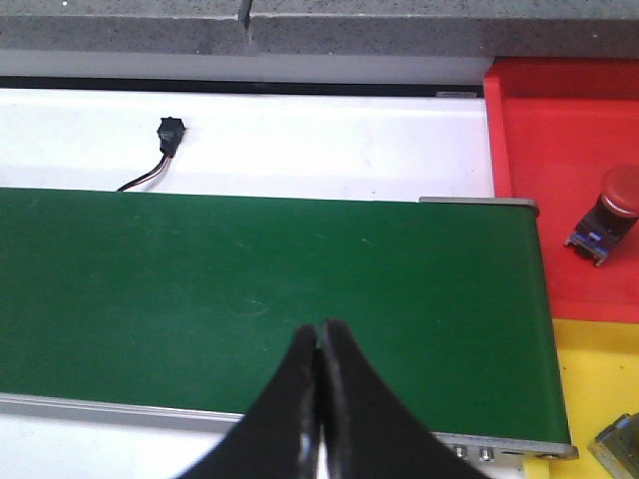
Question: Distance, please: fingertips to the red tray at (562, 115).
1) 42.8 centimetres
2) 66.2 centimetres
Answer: 1) 42.8 centimetres

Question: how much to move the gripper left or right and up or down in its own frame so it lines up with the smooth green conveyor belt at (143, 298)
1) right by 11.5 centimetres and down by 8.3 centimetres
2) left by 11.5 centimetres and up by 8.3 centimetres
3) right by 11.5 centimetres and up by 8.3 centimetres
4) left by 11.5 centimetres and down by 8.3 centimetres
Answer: 4) left by 11.5 centimetres and down by 8.3 centimetres

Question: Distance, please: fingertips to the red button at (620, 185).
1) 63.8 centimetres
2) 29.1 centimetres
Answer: 2) 29.1 centimetres

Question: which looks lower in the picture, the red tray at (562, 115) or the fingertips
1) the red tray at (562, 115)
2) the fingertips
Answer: 2) the fingertips

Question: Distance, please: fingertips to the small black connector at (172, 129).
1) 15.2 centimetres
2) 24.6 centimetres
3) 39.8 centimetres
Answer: 3) 39.8 centimetres

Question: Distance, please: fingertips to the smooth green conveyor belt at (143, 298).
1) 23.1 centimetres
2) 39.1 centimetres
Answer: 1) 23.1 centimetres

